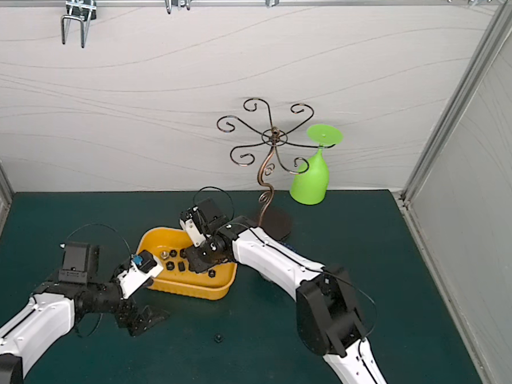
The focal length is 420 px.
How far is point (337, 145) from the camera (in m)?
0.867
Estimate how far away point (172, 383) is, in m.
0.884
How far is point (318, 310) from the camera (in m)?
0.636
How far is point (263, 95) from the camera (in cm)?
98.6
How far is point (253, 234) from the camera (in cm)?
76.4
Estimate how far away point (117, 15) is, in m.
0.864
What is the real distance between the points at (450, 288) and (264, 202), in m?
0.535
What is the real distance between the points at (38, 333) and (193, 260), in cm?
47.1
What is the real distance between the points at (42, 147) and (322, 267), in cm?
80.7
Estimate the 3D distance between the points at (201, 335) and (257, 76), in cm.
61.1
